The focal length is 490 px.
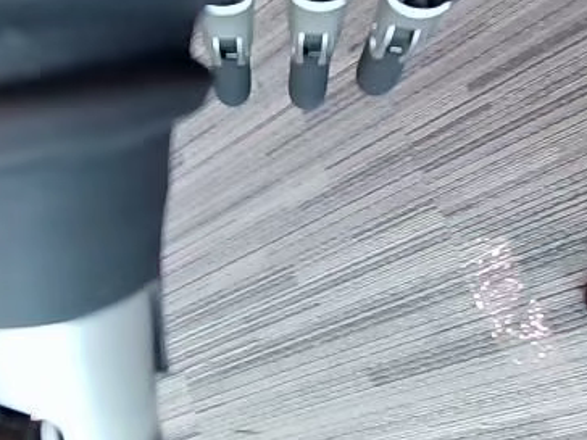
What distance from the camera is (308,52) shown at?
157mm

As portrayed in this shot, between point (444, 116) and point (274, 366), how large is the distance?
0.421m

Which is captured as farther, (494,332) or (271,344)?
(271,344)

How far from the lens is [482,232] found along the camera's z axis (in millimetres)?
630

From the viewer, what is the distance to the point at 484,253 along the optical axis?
0.626 m

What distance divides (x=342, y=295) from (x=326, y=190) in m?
0.151

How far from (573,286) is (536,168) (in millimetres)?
140

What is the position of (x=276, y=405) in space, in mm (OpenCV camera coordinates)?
(-26, 268, 716)

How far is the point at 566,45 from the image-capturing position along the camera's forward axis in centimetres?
61.6

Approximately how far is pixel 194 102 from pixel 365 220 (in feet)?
2.097

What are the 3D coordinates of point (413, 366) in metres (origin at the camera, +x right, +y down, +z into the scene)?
(0.149, 0.185, 0.644)

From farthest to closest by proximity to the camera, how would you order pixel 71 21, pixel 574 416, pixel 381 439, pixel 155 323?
pixel 381 439 → pixel 574 416 → pixel 155 323 → pixel 71 21

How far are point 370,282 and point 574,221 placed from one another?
9.63 inches

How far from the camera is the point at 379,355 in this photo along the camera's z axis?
664 mm

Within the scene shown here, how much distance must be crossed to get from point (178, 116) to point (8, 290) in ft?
0.094

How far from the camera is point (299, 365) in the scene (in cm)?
70.9

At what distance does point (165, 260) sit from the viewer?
83.3 cm

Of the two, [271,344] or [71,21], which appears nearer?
[71,21]

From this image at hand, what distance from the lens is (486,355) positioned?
24.13 inches

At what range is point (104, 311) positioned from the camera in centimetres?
5.5

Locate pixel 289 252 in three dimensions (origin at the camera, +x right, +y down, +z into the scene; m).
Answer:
(-0.008, 0.048, 0.735)

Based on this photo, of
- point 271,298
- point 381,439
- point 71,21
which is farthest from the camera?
point 271,298

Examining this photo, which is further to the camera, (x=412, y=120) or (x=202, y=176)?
(x=202, y=176)
